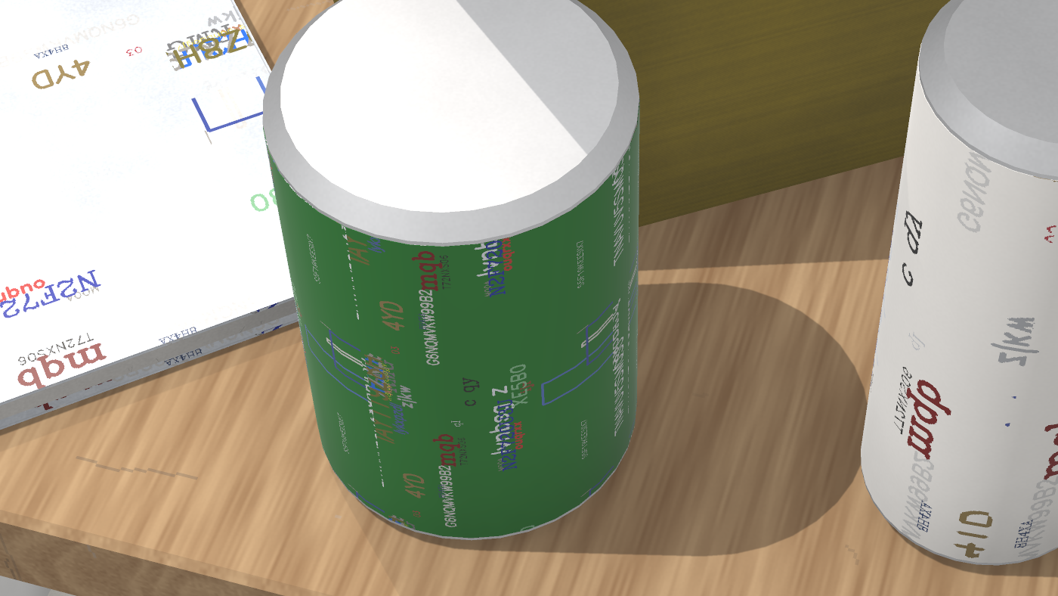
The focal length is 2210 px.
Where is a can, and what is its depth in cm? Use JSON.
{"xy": [462, 252], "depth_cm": 41.4}
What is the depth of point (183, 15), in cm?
59.0
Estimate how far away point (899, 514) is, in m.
0.483
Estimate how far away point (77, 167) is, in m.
0.557
